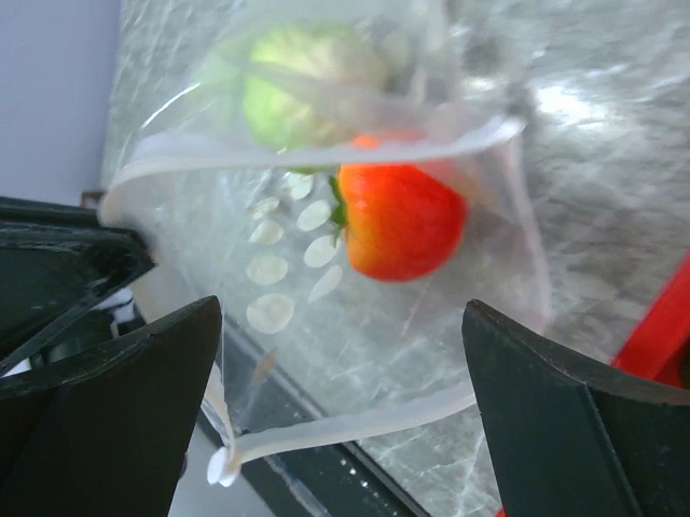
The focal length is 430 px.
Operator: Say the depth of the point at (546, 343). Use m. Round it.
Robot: Roughly 0.10 meters from the viewpoint.
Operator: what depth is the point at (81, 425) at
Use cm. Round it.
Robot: It's roughly 8 centimeters from the lens.
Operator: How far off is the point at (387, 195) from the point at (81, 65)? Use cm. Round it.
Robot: They're about 53 centimeters apart.
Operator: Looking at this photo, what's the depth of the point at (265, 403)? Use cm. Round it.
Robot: The depth is 42 centimeters.
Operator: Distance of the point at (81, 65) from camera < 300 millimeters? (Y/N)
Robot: N.
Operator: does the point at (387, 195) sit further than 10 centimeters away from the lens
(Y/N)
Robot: Y.
